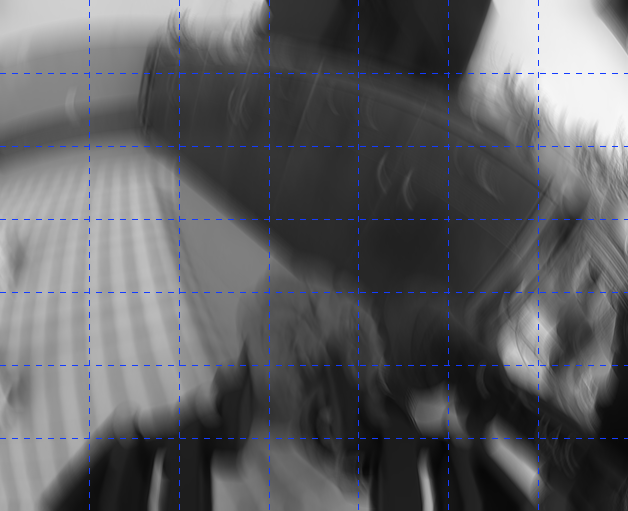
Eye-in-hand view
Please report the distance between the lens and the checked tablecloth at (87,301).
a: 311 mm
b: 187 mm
b
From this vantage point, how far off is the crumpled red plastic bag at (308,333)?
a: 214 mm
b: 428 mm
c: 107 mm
c
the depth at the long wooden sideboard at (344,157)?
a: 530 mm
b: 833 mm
b
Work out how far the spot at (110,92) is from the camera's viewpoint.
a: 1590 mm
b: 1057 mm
a
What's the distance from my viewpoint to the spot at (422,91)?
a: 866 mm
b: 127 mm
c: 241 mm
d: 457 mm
a
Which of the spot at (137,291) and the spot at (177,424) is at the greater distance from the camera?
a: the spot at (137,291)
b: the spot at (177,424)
a
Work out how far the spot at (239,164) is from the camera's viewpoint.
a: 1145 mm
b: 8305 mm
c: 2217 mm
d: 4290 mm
a
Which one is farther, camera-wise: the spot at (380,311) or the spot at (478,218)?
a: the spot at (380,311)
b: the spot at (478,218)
a
